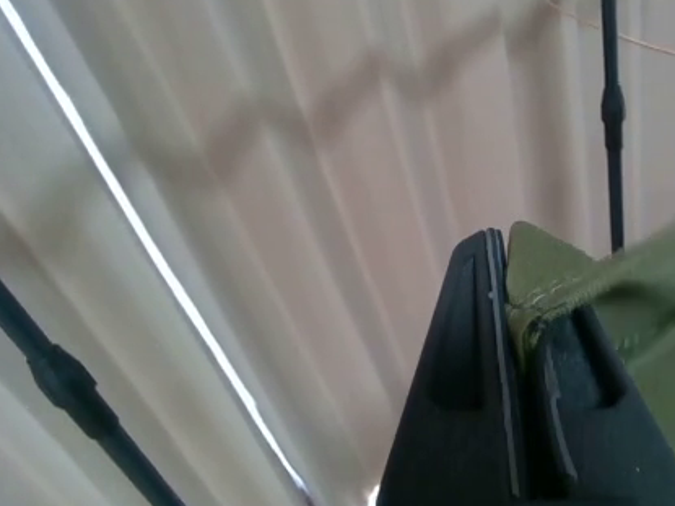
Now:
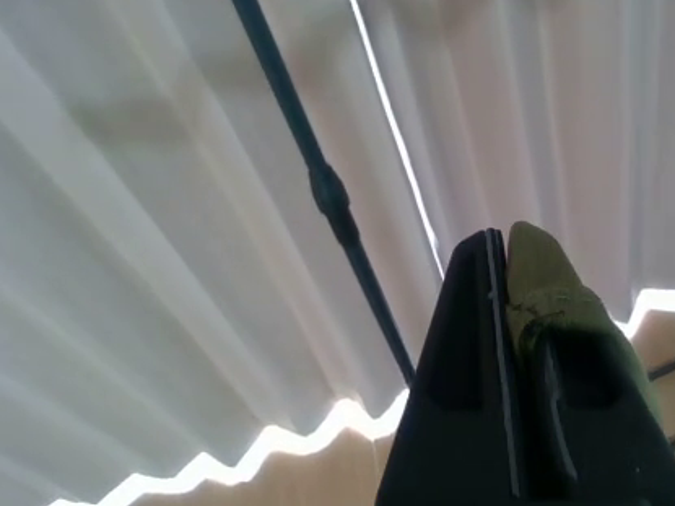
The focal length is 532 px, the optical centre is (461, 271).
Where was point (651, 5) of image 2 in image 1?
[422, 133]
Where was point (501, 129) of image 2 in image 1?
[299, 266]
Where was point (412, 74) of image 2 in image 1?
[186, 224]
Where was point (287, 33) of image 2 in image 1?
[15, 199]
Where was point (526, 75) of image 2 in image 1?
[314, 210]
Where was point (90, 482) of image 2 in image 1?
out of view
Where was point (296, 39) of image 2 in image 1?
[30, 205]
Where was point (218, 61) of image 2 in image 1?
out of view
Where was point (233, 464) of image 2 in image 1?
out of view
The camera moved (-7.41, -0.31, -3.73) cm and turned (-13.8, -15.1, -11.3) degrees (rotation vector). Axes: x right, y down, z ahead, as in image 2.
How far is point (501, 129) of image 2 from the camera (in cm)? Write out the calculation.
In image 1: (299, 266)
Lens distortion: small
Corrected for the turn = (299, 266) rotated by (13.8, 15.1, 11.3) degrees = (457, 120)
Parallax in x = 457 - 501 = -44 px
Pixels from centre = 457 - 461 = -4 px
Depth = (focal length × move right - pixels from centre × move ahead) / parallax = (532 × (-7.41) - (-4) × (-3.73)) / (-44) = (-3942.12 - 14.92) / (-44) = -3957.04 / (-44) = 89.9 cm
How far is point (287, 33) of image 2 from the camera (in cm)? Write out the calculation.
In image 1: (15, 199)
Lens distortion: small
Corrected for the turn = (15, 199) rotated by (13.8, 15.1, 11.3) degrees = (222, 17)
Parallax in x = 222 - 287 = -65 px
Pixels from centre = 222 - 461 = -239 px
Depth = (focal length × move right - pixels from centre × move ahead) / parallax = (532 × (-7.41) - (-239) × (-3.73)) / (-65) = (-3942.12 - 891.47) / (-65) = -4833.59 / (-65) = 74.4 cm
